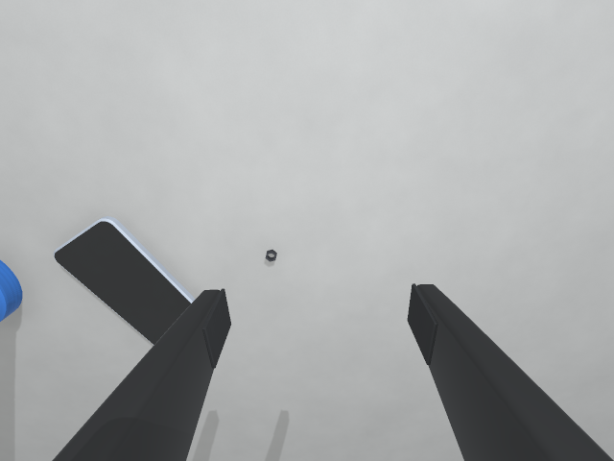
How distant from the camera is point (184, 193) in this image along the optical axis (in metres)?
0.24

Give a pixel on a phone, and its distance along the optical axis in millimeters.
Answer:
[125, 277], 262 millimeters

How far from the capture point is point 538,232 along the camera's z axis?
261 mm

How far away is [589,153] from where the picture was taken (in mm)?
230

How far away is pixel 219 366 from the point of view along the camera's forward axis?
1.071 ft

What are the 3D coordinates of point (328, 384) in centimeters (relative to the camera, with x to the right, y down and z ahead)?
(2.6, 18.8, 34.3)

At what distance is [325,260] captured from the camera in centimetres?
26.9

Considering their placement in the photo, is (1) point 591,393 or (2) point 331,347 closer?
(2) point 331,347

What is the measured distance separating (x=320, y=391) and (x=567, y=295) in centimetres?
29.2

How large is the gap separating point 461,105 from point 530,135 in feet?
0.21

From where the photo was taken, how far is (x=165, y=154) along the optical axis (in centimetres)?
22.4

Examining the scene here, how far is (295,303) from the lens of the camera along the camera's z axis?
29.0cm

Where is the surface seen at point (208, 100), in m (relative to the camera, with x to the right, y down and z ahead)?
(-0.073, -0.096, 0.208)

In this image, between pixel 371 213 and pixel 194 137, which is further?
pixel 371 213

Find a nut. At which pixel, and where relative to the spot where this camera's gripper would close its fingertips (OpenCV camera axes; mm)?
(271, 258), offset (-38, -1, 160)

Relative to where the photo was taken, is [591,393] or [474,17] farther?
[591,393]

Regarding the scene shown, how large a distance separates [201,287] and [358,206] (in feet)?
0.56

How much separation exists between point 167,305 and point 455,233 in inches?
11.20

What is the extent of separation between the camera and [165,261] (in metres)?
0.27
